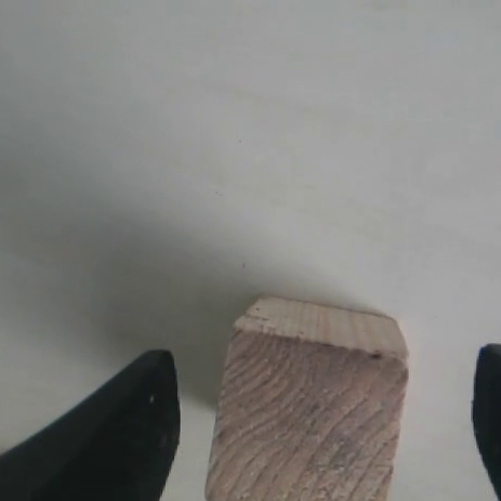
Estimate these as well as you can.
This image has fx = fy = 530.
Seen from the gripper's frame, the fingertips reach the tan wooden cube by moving 0.5 cm to the left, 3.0 cm down and 1.9 cm forward.
